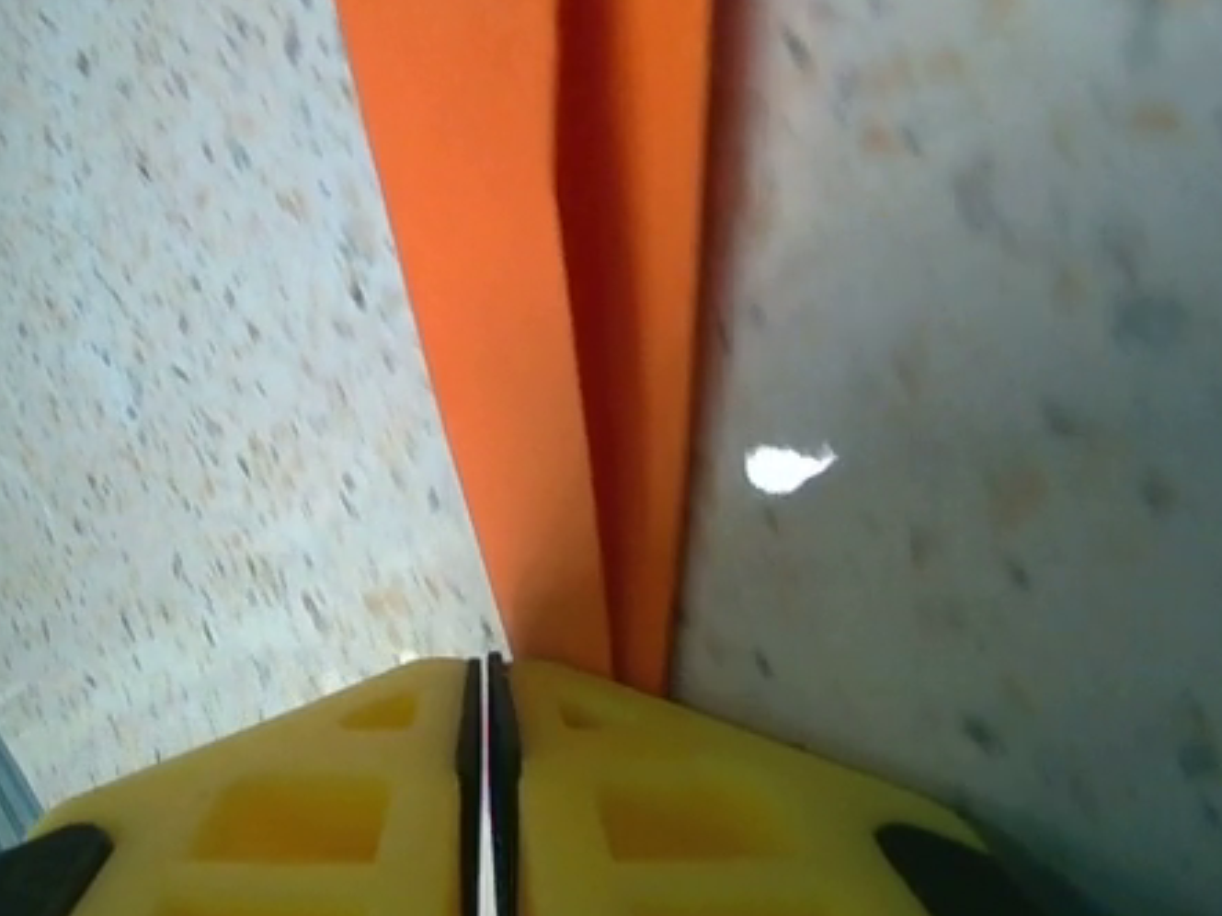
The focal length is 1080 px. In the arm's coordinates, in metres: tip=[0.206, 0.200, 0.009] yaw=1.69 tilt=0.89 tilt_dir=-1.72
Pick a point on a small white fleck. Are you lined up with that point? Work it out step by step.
Small white fleck: pixel (787, 467)
Going straight down, the gripper lands at: (551, 681)
Error right in the image ≈ 0.024 m
Error up in the image ≈ 0.028 m
Image right, in the arm's axes = (cos(yaw), sin(yaw)) = (cos(1.69), sin(1.69)) = (-0.119, 0.993)
Image up, in the arm's axes = (-sin(yaw), cos(yaw)) = (-0.993, -0.119)
Move = error right × image right + error up × image up = 0.024 × (-0.119, 0.993) + 0.028 × (-0.993, -0.119) = (-0.031, 0.020) m
Target = tip + move = (0.206, 0.200) + (-0.031, 0.020) = (0.175, 0.220) m
Distance to move = √((-0.031)² + 0.020²) = 0.037 m
Lined up (within 0.02 m)? 0.037 ≥ 0.02, so no
